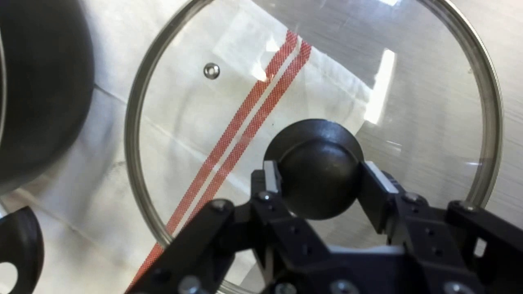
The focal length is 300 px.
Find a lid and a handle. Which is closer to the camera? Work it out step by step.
Lid: at (258, 64), depth ≈ 25.1 cm
Handle: at (21, 232), depth ≈ 19.4 cm
Comparison: 19.4 < 25.1
Closer to the camera: handle
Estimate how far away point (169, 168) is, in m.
0.280
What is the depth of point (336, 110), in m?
0.253
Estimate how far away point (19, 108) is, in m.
0.178
